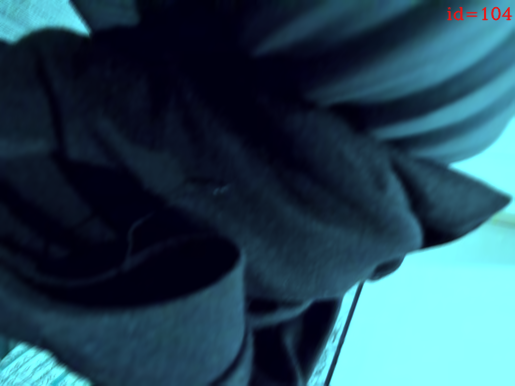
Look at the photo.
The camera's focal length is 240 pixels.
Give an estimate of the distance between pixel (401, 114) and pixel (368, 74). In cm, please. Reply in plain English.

The segment joining pixel (401, 114) and pixel (368, 74) has a length of 1.5 cm.

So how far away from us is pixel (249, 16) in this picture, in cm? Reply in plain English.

The depth of pixel (249, 16) is 5.8 cm.

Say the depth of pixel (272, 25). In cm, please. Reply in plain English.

The distance from the camera to pixel (272, 25) is 6.0 cm.

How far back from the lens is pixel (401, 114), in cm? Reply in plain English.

The image puts pixel (401, 114) at a depth of 6.8 cm.

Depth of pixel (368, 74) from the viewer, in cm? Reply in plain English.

The range from the camera to pixel (368, 74) is 6.3 cm.

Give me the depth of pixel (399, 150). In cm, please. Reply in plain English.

The distance from the camera to pixel (399, 150) is 7.1 cm.

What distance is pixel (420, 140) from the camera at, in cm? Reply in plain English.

Relative to the camera, pixel (420, 140) sits at a depth of 7.0 cm.

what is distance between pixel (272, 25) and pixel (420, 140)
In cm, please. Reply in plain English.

The real-world distance between pixel (272, 25) and pixel (420, 140) is approximately 5.1 cm.

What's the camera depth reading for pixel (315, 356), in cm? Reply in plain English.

The distance between the lens and pixel (315, 356) is 7.4 cm.

